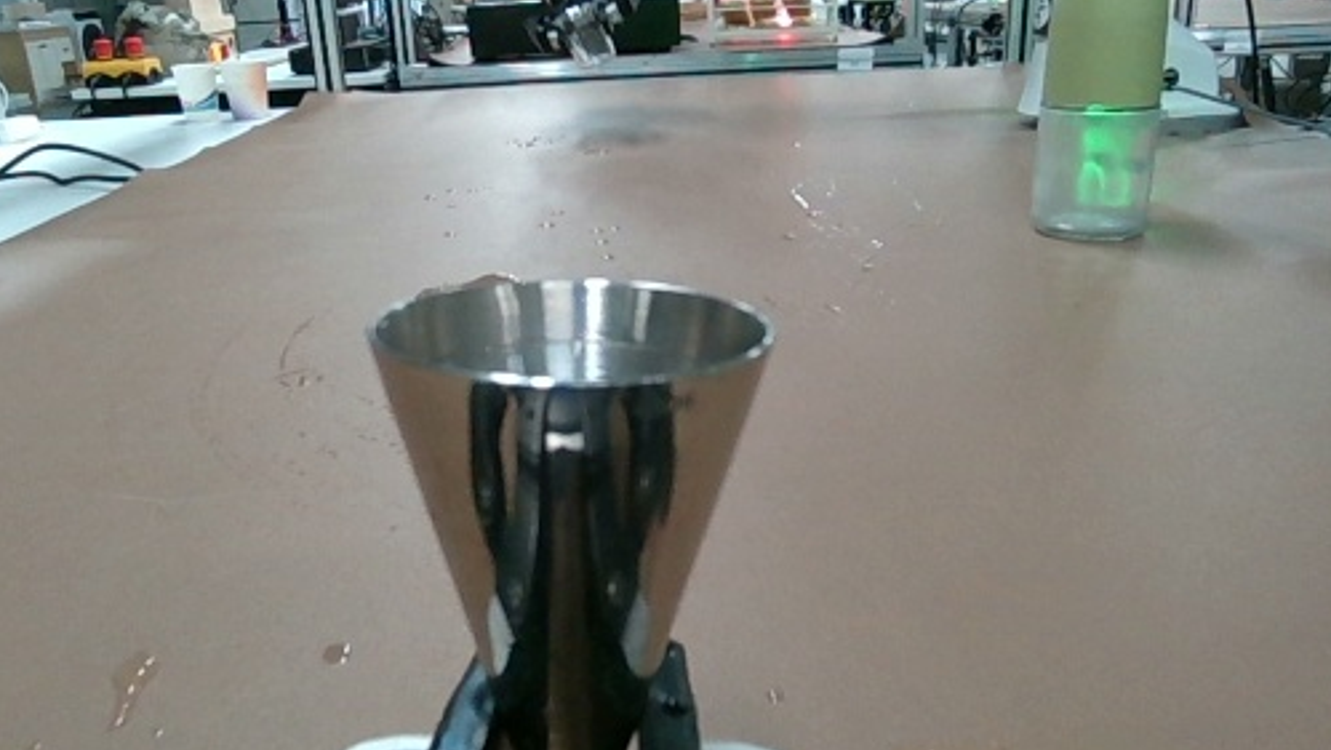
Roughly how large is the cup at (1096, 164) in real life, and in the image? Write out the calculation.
True size ≈ 8.3 cm
Opposite edges: (1096, 108), (1096, 238)
Size in the image = 238 - 108 = 130 px
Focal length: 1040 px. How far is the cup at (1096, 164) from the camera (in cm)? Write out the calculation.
Distance = focal length * true size / size in the image = 1040 * 8.3 / 130 = 66.4 cm
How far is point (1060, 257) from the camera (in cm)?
63.3
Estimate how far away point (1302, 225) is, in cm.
67.0
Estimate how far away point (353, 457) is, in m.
0.407
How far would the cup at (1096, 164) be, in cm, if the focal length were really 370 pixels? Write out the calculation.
Distance = focal length * true size / size in the image = 370 * 8.3 / 130 = 23.6 cm
